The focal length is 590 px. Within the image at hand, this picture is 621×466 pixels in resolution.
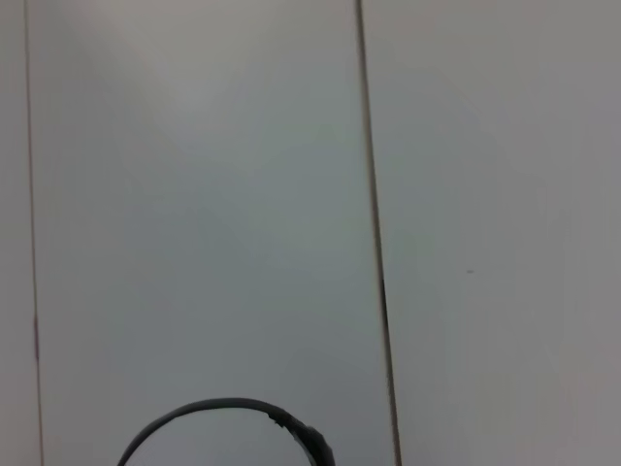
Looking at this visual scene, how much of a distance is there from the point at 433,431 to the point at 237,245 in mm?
247

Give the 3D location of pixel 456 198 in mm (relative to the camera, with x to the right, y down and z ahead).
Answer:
(118, -31, 499)

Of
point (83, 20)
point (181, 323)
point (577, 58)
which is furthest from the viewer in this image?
point (83, 20)

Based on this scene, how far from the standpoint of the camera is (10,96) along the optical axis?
0.684 meters

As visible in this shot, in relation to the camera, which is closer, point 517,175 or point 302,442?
point 517,175

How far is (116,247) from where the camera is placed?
24.59 inches

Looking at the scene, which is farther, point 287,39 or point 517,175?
point 287,39

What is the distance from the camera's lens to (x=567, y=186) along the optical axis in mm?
469

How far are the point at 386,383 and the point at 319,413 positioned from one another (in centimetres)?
6.9

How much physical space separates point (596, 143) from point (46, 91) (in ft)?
1.874

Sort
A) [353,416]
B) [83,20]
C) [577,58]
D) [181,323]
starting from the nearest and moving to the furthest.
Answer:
1. [577,58]
2. [353,416]
3. [181,323]
4. [83,20]

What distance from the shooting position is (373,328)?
0.522 metres

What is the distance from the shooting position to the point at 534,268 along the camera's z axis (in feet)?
1.561

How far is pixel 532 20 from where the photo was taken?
1.584ft

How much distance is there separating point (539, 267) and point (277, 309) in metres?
0.235

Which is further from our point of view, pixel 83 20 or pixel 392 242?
pixel 83 20

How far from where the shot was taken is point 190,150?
0.598 m

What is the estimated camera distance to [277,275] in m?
0.557

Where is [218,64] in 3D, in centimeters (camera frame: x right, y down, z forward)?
(-9.8, -17.0, 59.1)

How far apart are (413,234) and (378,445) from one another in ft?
0.611

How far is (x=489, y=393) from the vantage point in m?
0.484

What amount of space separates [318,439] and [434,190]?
0.806 feet

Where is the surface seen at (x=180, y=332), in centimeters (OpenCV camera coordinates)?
(-13.6, 9.8, 59.1)
